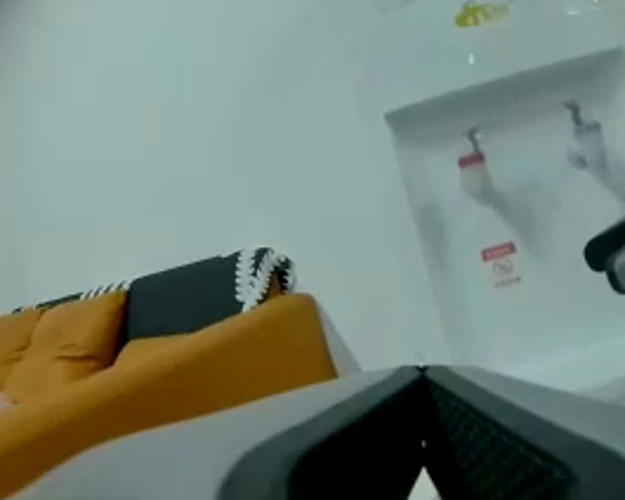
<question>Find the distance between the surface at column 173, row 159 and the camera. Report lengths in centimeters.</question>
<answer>92.4 cm.</answer>
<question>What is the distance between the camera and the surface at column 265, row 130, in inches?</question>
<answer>31.2 in.</answer>
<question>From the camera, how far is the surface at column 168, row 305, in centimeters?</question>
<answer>90.3 cm.</answer>
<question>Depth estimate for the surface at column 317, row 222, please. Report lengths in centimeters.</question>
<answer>76.8 cm.</answer>
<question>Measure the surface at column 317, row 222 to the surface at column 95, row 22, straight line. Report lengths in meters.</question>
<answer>1.092 m.</answer>
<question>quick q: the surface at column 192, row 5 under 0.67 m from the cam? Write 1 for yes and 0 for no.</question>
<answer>0</answer>
